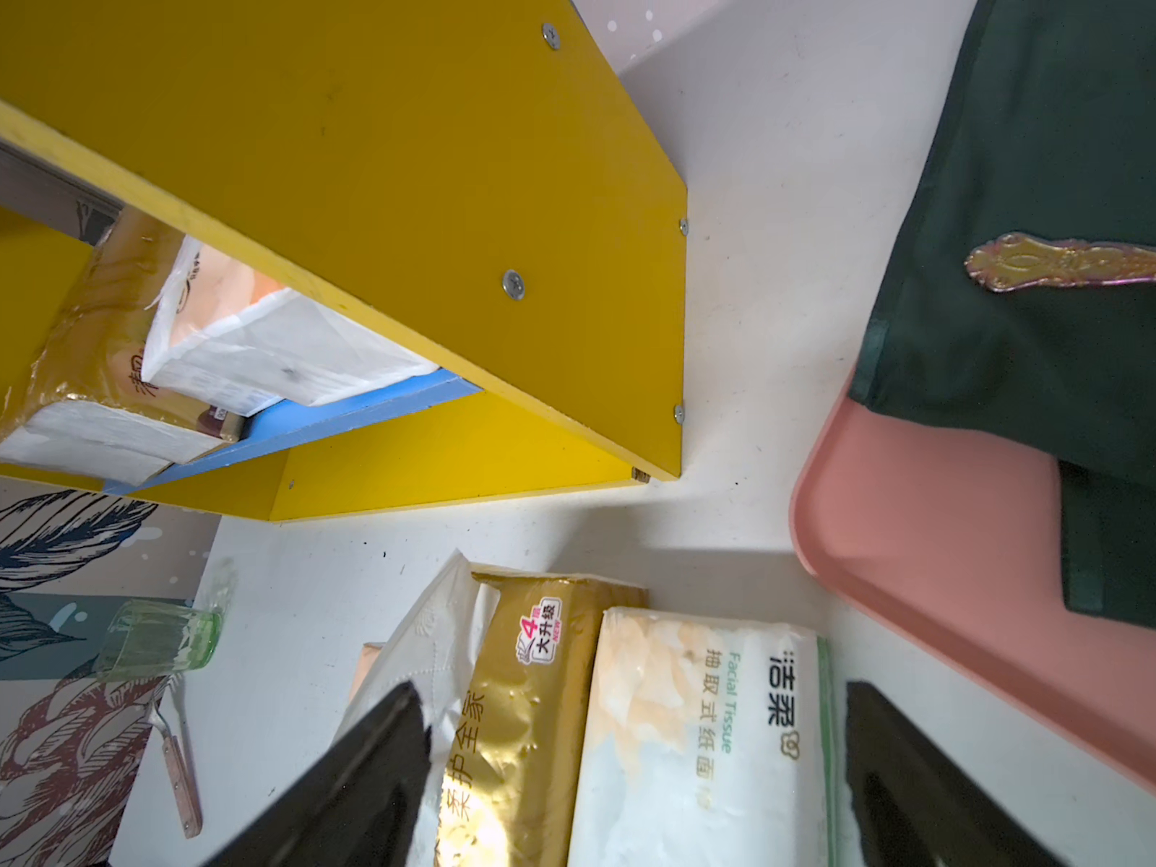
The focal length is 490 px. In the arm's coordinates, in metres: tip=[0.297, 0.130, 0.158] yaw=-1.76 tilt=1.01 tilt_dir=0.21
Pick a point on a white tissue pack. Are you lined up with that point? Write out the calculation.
White tissue pack: pixel (706, 745)
Going straight down, the gripper lands at: (776, 692)
Gap right in the picture ≈ -0.025 m
Gap up in the picture ≈ -0.016 m
Picture right, in the arm's axes = (cos(yaw), sin(yaw)) = (cos(-1.76), sin(-1.76)) = (-0.188, -0.982)
Picture up, in the arm's axes = (-sin(yaw), cos(yaw)) = (0.982, -0.188)
Move = gap right * picture right + gap up * picture up = -0.025 * (-0.188, -0.982) + (-0.016) * (0.982, -0.188) = (-0.011, 0.028) m
New position = tip + move = (0.297, 0.130) + (-0.011, 0.028) = (0.286, 0.158) m
Length of the move = sqrt((-0.011)^2 + 0.028^2) = 0.030 m
Lined up (within 0.02 m)? 0.030 >= 0.02, so no
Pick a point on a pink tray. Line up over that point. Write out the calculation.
Pink tray: pixel (922, 510)
Going straight down, the gripper lands at: (776, 692)
Gap right in the picture ≈ 0.055 m
Gap up in the picture ≈ 0.063 m
Picture right, in the arm's axes = (cos(yaw), sin(yaw)) = (cos(-1.76), sin(-1.76)) = (-0.188, -0.982)
Picture up, in the arm's axes = (-sin(yaw), cos(yaw)) = (0.982, -0.188)
Move = gap right * picture right + gap up * picture up = 0.055 * (-0.188, -0.982) + 0.063 * (0.982, -0.188) = (0.052, -0.066) m
New position = tip + move = (0.297, 0.130) + (0.052, -0.066) = (0.349, 0.064) m
Length of the move = sqrt(0.052^2 + (-0.066)^2) = 0.084 m
Already lined up (within 0.02 m)? 0.084 >= 0.02, so no
